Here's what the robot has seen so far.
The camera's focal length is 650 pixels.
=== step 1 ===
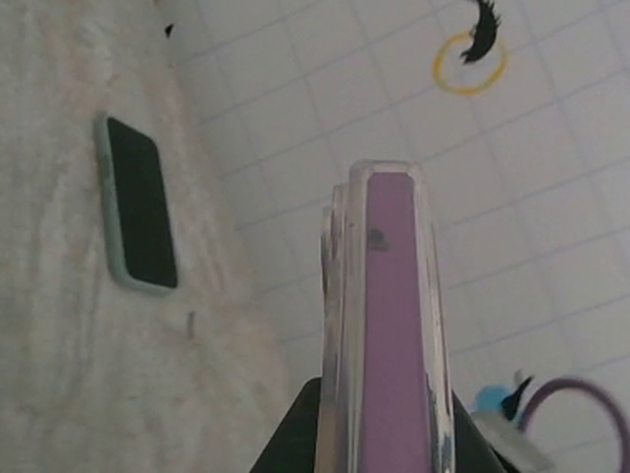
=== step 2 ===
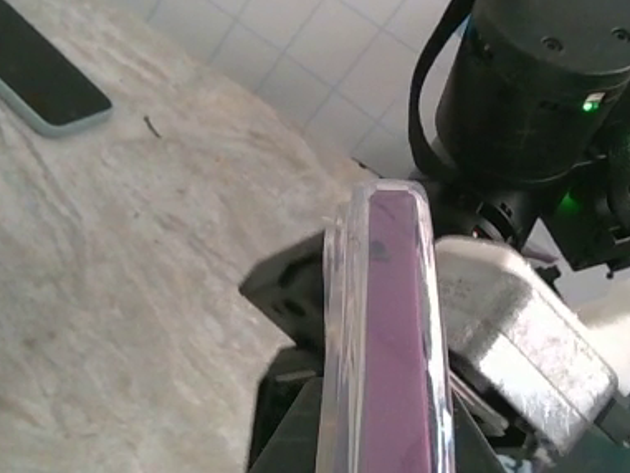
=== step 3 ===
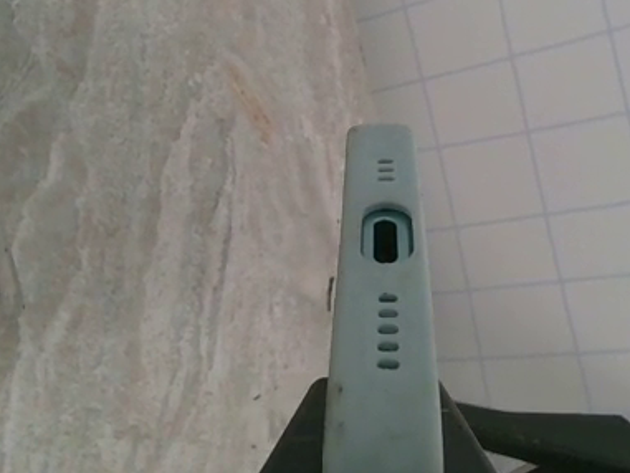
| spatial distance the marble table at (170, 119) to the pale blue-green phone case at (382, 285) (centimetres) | 28.0 |
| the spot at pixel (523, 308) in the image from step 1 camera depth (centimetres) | 69.3 |
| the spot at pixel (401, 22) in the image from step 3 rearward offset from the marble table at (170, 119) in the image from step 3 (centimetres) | 25.7 |
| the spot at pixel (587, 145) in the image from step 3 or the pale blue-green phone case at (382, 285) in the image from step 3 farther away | spot at pixel (587, 145) in the image from step 3 |
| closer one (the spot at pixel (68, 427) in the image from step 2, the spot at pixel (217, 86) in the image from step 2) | spot at pixel (68, 427) in the image from step 2 |
